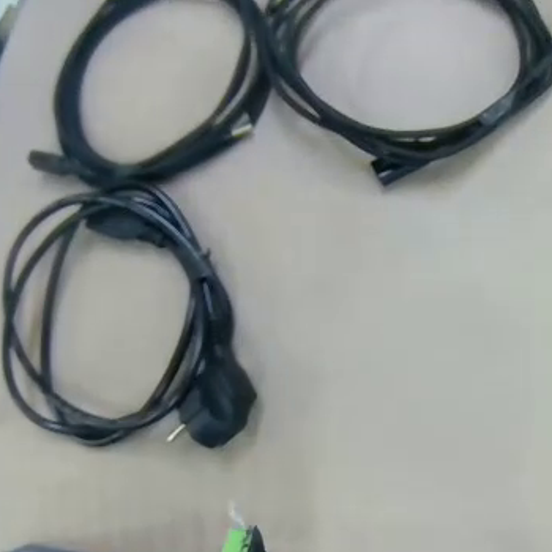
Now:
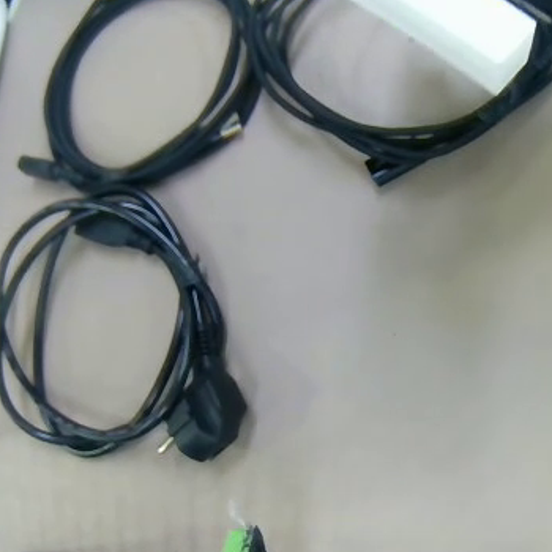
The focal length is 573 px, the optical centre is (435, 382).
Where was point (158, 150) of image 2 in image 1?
[170, 147]
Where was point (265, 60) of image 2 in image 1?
[276, 61]
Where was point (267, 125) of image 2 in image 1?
[276, 125]
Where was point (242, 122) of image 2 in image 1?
[252, 122]
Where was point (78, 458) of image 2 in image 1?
[85, 447]
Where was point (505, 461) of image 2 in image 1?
[504, 447]
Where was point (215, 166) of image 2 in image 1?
[226, 164]
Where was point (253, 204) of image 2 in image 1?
[262, 200]
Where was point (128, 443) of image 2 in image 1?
[137, 432]
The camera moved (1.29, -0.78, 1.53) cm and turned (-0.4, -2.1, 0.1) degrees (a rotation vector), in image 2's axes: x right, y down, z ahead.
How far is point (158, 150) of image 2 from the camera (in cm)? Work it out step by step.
Same point in image 1: (170, 147)
Lens distortion: too large to triangulate
Depth ≈ 28.7 cm
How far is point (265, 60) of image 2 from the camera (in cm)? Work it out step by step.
Same point in image 1: (276, 61)
Lens distortion: too large to triangulate
Depth ≈ 28.2 cm
